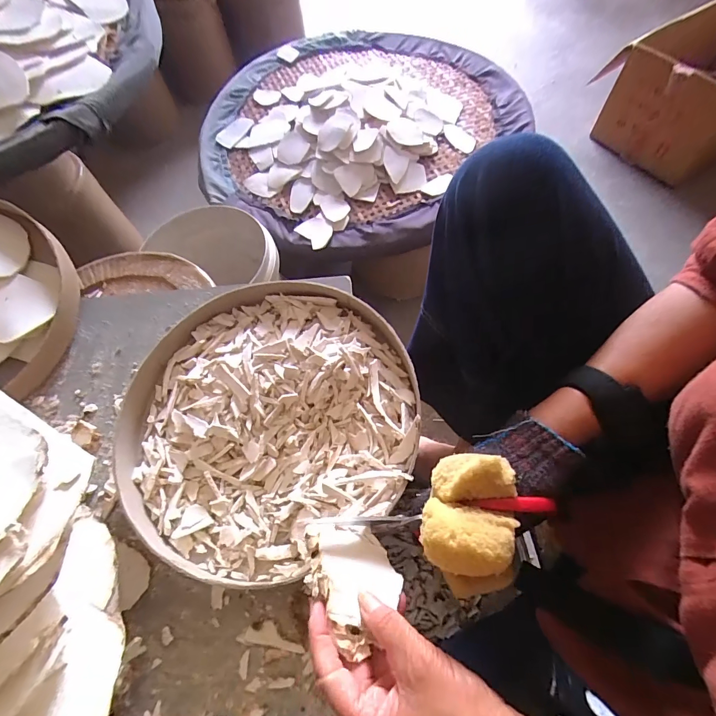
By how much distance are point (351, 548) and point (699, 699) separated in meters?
0.24

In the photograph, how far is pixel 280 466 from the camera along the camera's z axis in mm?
372

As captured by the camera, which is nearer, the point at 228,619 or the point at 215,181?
the point at 228,619

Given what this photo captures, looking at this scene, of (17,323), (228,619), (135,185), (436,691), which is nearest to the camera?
(436,691)

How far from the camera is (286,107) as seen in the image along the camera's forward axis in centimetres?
98.5

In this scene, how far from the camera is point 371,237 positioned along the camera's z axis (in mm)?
804

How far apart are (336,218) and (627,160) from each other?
96.2 cm

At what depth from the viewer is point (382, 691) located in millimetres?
230

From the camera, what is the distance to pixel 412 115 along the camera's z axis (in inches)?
34.00

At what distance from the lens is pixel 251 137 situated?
0.99 meters

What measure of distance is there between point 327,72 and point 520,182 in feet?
3.25

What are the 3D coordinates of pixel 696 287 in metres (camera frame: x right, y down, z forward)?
(0.251, -0.052, 0.277)

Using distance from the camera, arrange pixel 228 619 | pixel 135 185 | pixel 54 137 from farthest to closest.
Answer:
pixel 135 185
pixel 54 137
pixel 228 619

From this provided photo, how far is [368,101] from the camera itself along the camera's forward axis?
0.85 m

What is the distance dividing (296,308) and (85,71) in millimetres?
742

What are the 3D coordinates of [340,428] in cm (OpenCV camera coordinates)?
(-1.8, 7.3, 38.7)

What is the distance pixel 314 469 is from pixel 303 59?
1.17 metres

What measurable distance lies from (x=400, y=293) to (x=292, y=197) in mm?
363

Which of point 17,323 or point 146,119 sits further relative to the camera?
point 146,119

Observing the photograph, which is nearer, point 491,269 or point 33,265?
point 491,269

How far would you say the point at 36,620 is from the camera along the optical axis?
0.842 ft

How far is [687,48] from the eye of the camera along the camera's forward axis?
102.8 centimetres

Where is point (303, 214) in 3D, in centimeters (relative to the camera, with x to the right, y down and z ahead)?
(-12.7, -33.2, 86.3)
